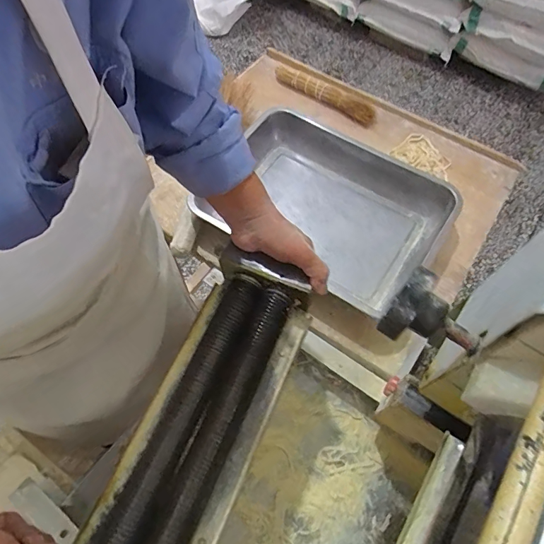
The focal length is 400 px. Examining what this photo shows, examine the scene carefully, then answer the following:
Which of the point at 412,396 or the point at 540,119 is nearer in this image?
the point at 412,396

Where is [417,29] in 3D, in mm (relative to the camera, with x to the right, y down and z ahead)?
(625, -1045, 1739)

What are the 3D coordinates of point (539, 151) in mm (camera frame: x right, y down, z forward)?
(1127, -508, 1707)

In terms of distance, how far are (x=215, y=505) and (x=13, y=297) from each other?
0.273 meters

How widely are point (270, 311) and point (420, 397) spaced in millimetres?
204

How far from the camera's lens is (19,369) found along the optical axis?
0.498 meters

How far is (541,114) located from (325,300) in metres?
1.734

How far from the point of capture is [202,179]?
39.8 centimetres

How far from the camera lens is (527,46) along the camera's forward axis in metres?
1.593

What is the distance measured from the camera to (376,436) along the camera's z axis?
624 millimetres

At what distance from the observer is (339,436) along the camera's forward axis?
2.050ft

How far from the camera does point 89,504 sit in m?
0.544

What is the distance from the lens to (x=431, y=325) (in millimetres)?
308

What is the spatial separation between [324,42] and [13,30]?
2046mm

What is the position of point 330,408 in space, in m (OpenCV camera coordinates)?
(0.092, 0.217, 0.643)

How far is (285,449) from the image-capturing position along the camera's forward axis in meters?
0.614

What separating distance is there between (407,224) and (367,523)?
481 millimetres

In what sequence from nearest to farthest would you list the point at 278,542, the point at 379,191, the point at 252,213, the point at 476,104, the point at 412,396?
1. the point at 252,213
2. the point at 412,396
3. the point at 278,542
4. the point at 379,191
5. the point at 476,104

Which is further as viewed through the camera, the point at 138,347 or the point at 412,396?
the point at 138,347

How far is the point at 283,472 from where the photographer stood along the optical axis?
602 mm

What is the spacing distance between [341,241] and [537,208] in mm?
1266

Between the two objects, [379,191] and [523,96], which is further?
[523,96]

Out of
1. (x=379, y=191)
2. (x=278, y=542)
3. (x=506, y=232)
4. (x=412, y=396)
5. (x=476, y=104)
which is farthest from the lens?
(x=476, y=104)
